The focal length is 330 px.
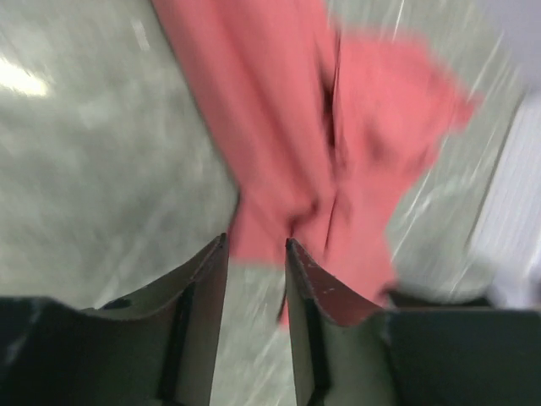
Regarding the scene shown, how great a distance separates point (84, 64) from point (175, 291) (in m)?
0.18

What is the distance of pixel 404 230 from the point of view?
17.45 inches

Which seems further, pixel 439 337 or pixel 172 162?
pixel 172 162

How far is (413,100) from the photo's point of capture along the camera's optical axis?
1.072ft

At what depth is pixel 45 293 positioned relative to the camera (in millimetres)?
212

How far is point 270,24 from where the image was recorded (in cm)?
22.1

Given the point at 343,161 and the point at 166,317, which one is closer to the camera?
the point at 166,317

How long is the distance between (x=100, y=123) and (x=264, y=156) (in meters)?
0.11

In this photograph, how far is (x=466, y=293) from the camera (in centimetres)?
61.5

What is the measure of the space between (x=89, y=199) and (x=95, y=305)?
77 mm

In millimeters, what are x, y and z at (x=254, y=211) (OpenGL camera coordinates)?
(-12, -5, -270)

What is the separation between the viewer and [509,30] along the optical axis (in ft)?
1.57

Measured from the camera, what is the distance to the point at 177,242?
0.26 metres

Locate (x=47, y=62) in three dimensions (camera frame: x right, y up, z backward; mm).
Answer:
(-127, 82, -187)

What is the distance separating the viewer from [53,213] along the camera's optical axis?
0.20 m

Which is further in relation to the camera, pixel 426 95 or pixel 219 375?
pixel 426 95

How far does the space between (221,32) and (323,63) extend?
0.321 ft
